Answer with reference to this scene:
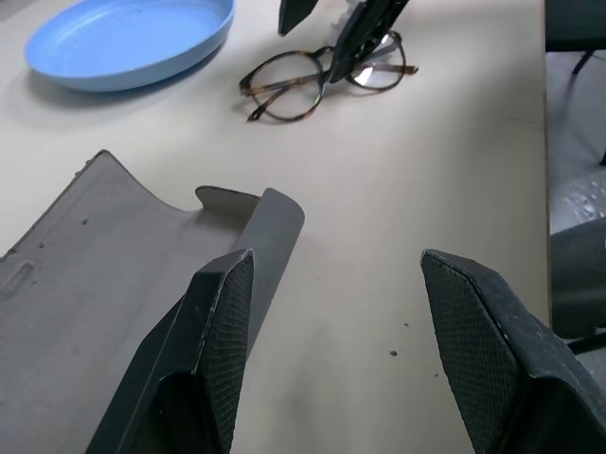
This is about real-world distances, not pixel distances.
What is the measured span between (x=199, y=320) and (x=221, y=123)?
21.6 cm

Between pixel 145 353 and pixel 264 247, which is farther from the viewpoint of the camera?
pixel 264 247

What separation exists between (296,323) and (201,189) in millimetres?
84

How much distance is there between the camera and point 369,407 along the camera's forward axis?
0.444 feet

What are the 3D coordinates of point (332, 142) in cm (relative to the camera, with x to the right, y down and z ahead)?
(1.8, -5.4, 23.2)

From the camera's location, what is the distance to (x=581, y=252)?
33.4 cm

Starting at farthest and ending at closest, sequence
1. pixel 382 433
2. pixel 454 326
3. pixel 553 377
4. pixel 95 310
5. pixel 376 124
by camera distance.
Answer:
pixel 376 124
pixel 95 310
pixel 382 433
pixel 454 326
pixel 553 377

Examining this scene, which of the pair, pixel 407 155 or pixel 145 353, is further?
pixel 407 155

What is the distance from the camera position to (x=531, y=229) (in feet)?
0.58

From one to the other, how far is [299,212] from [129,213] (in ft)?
0.31

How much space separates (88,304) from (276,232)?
0.10 metres

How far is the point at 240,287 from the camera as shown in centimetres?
8.9

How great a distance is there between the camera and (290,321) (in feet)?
0.53

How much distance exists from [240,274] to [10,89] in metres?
0.37

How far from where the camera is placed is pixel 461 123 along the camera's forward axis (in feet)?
0.75

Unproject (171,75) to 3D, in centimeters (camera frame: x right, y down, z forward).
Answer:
(-10.6, -12.4, 29.7)

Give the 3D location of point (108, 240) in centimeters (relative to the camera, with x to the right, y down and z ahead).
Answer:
(-9.9, 0.6, 18.8)

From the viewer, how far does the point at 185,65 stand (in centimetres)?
29.7

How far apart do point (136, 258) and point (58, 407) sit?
0.07 meters

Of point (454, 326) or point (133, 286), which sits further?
point (133, 286)

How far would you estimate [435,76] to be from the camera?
262 mm

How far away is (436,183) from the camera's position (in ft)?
0.66

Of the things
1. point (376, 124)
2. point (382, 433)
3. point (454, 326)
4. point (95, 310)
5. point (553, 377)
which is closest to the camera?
point (553, 377)
